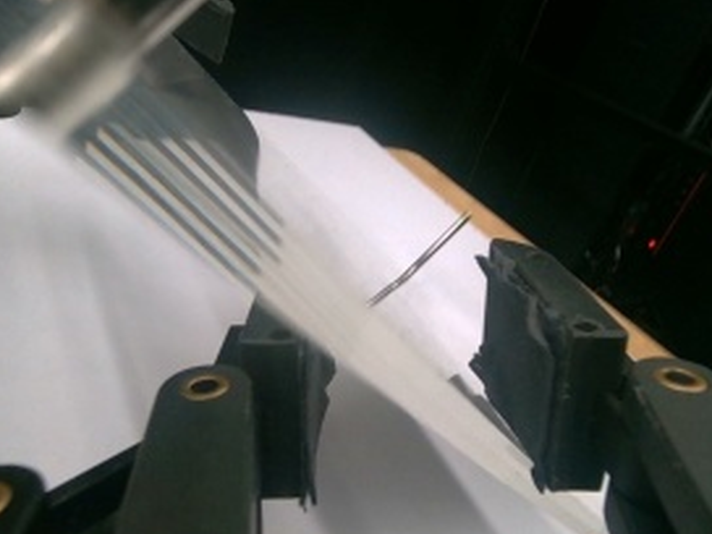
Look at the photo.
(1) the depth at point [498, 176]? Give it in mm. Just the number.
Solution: 1711
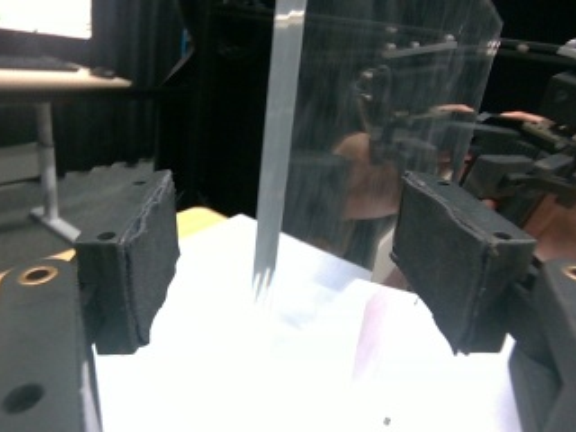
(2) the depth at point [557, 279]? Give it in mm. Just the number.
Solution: 71
